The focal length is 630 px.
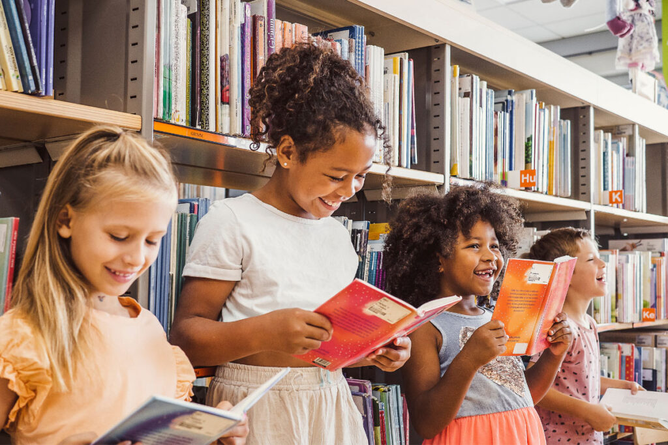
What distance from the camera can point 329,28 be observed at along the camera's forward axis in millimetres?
1862

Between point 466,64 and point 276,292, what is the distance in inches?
50.6

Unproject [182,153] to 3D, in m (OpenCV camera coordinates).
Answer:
(-0.34, -0.15, 1.40)

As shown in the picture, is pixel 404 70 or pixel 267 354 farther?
pixel 404 70

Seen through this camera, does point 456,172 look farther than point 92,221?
Yes

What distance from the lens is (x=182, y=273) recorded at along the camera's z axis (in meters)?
1.23

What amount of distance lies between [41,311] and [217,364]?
1.15 ft

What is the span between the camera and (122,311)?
3.23 feet

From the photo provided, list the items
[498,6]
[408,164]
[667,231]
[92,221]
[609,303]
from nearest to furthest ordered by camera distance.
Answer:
1. [92,221]
2. [408,164]
3. [609,303]
4. [667,231]
5. [498,6]

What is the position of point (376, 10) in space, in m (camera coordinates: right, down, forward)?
(0.11, -0.53, 1.57)

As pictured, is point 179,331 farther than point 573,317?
No

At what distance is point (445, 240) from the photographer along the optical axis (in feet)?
5.24

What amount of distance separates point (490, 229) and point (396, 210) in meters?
0.34

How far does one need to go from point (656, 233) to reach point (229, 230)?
2.87 meters

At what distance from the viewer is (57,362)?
0.83 meters

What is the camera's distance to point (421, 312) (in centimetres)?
96

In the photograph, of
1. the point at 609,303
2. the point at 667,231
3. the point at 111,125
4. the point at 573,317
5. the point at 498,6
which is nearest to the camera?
the point at 111,125

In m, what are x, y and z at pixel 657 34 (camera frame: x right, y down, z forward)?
(2.61, -1.51, 5.07)

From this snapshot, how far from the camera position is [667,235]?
11.0 feet

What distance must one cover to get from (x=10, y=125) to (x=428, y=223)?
100cm

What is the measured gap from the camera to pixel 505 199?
1714 mm

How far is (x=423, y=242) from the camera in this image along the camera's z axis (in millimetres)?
1652

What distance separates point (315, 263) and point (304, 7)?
81 cm
